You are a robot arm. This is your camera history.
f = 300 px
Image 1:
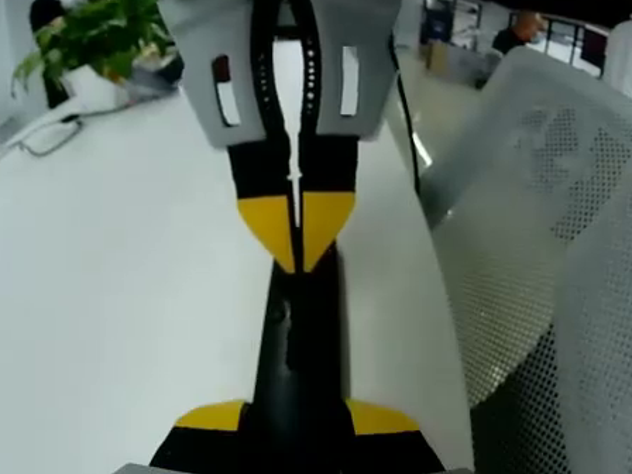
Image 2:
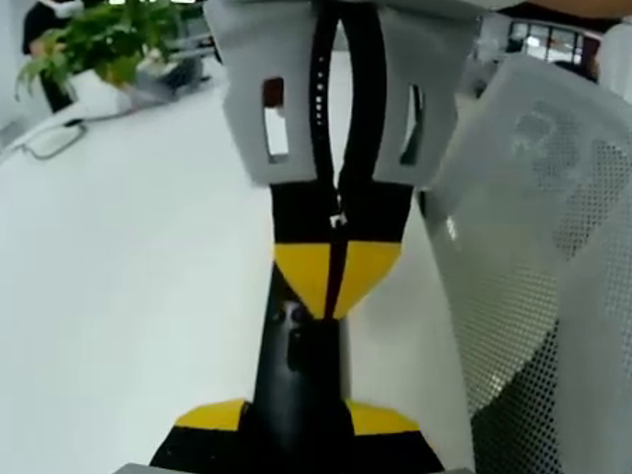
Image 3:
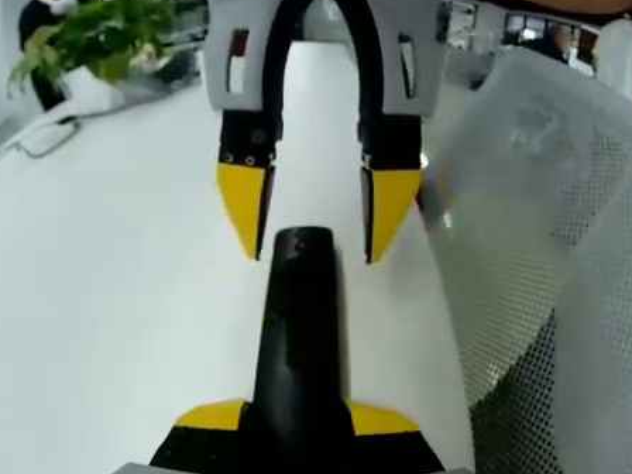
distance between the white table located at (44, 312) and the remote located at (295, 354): 19 centimetres.
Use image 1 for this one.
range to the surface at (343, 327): 15 centimetres.
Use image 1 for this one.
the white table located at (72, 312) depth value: 15 centimetres.
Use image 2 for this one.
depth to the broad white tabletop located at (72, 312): 15 centimetres.
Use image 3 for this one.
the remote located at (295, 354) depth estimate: 13 centimetres.
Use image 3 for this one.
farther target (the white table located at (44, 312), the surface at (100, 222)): The surface at (100, 222).
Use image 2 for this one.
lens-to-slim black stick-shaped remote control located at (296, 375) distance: 13 centimetres.
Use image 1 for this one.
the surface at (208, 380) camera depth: 13 centimetres.
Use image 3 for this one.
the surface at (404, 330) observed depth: 15 centimetres.
